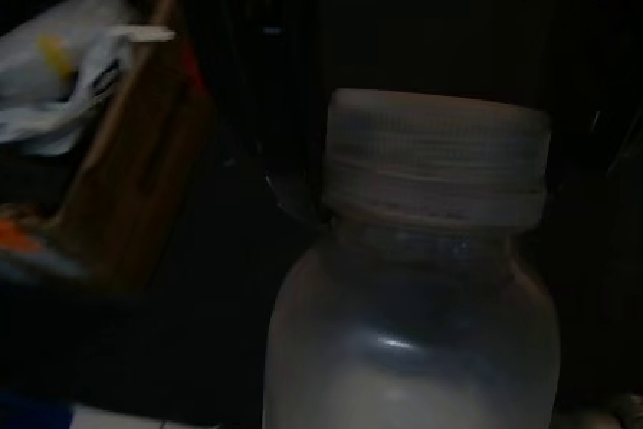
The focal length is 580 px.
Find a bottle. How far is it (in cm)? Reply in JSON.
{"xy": [412, 350], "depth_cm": 9.3}
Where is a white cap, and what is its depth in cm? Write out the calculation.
Position in the image: (422, 160)
Endpoints: (326, 151), (542, 172)
Apparent size = sqrt((542 - 326)^2 + (172 - 151)^2) = 217 px
True size ≈ 3.3 cm
Distance from the camera = focal length * true size / apparent size = 580 * 3.3 / 217 = 8.8 cm
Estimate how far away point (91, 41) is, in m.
0.424
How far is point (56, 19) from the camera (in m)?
0.427
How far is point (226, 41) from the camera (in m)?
0.066
